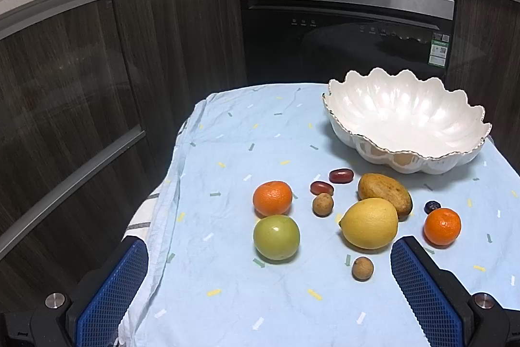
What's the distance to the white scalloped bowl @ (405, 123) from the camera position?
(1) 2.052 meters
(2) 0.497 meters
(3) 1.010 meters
(2) 0.497 meters
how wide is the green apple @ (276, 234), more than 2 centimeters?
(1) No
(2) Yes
(2) Yes
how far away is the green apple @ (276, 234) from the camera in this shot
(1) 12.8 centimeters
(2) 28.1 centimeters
(2) 28.1 centimeters
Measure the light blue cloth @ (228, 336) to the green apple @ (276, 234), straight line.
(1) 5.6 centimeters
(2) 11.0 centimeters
(2) 11.0 centimeters
